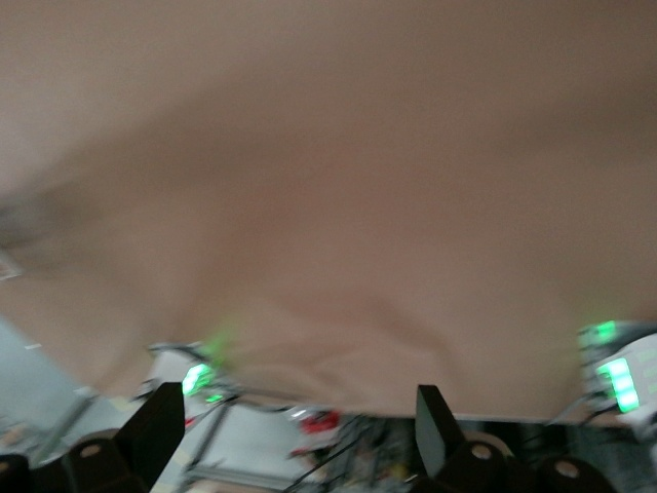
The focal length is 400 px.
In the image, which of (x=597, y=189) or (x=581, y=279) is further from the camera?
(x=581, y=279)

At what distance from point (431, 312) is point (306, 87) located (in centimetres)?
41.8

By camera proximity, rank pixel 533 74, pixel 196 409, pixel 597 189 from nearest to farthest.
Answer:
pixel 533 74 < pixel 597 189 < pixel 196 409

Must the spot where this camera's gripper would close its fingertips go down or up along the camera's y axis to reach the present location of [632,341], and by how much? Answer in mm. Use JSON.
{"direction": "down", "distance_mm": 79}

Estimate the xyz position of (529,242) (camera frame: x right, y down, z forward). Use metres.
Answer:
(0.274, -0.007, 0.547)

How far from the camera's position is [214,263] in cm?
78.2

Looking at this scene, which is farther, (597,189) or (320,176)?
(320,176)

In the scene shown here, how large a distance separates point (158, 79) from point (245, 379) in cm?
74.9

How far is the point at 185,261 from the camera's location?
2.648ft

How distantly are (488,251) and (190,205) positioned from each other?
1.645 ft

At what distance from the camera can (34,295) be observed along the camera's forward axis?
1115 mm

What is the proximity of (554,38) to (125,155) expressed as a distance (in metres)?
0.645

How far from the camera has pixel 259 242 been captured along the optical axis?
0.709 m

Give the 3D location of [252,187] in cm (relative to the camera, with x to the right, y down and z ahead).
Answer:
(-12.7, -9.7, 63.7)

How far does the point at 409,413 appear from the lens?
0.901 metres

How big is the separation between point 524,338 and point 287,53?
0.567m

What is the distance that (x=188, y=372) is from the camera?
3.244 feet

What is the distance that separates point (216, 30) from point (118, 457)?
1.711 ft

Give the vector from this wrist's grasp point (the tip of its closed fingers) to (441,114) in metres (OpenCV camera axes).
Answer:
(0.144, -0.221, 0.314)

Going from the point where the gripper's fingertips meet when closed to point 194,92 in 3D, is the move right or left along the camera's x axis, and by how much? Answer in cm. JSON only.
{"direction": "left", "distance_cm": 18.4}

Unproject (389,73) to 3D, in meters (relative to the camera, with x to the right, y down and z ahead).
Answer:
(0.069, -0.206, 0.467)

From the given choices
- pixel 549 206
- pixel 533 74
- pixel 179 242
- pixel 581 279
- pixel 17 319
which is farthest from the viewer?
pixel 17 319

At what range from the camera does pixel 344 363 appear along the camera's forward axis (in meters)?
0.855

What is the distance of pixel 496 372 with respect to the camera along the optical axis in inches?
28.66

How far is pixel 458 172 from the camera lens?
0.517m

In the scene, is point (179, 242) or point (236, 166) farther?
point (179, 242)

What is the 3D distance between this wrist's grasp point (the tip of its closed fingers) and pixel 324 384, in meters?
0.812
